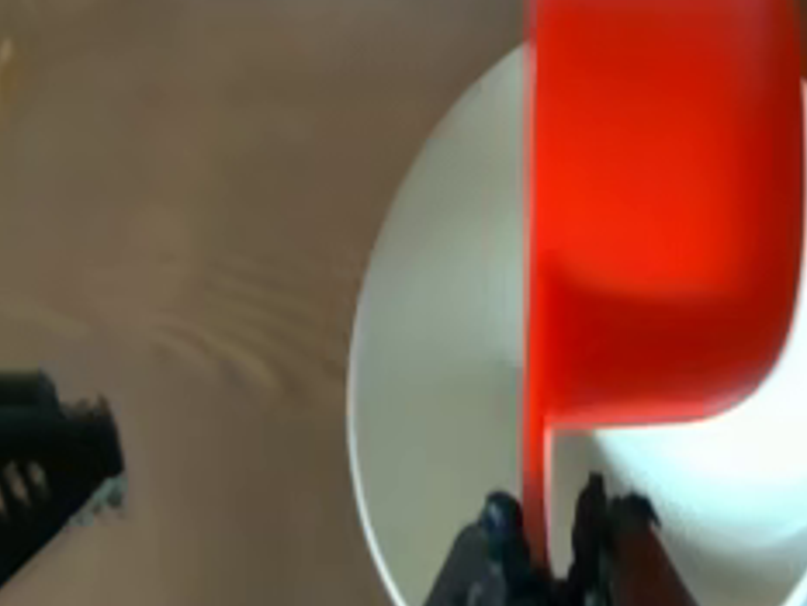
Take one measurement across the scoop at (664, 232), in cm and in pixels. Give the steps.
Physical span ≈ 2.4 cm
Edge pixels: (533, 231), (803, 234)
Apparent span = sqrt((803 - 533)^2 + (234 - 231)^2) = 270 px
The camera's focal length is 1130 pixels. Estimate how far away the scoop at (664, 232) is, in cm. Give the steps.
Depth = focal length * physical span / apparent span = 1130 * 2.4 / 270 = 10.0 cm
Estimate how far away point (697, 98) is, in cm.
9.7
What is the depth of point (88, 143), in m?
0.769
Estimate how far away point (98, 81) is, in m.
0.780
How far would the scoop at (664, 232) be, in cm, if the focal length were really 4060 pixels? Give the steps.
Depth = focal length * physical span / apparent span = 4060 * 2.4 / 270 = 36.1 cm
